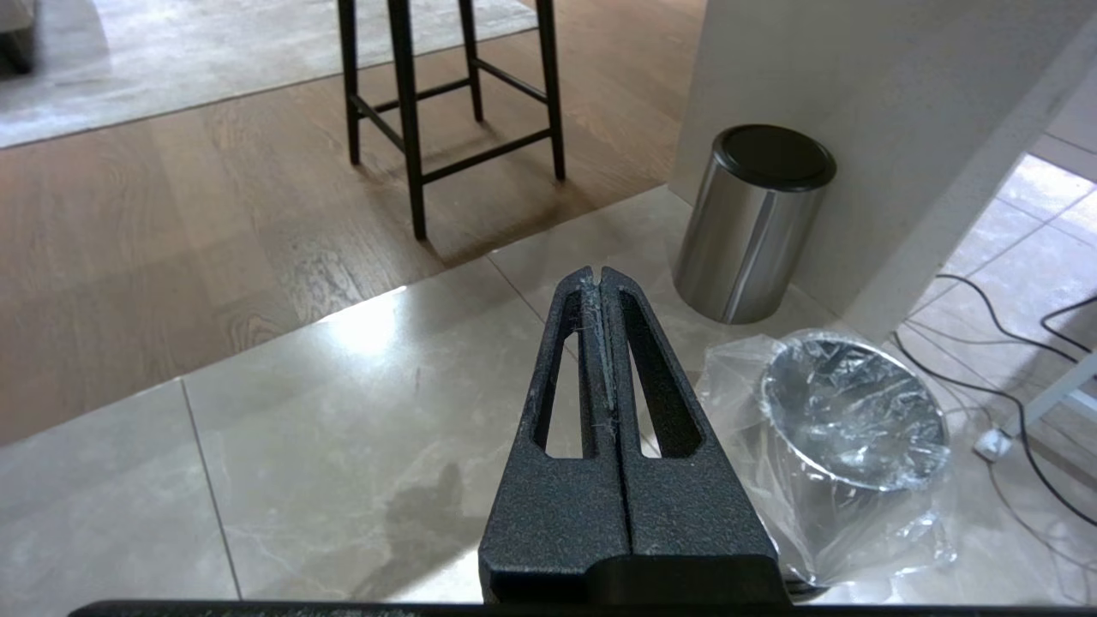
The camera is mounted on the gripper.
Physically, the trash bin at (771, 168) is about 38 cm in length.
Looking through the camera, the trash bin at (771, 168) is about 94 cm away.
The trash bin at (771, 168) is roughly 20 cm across.
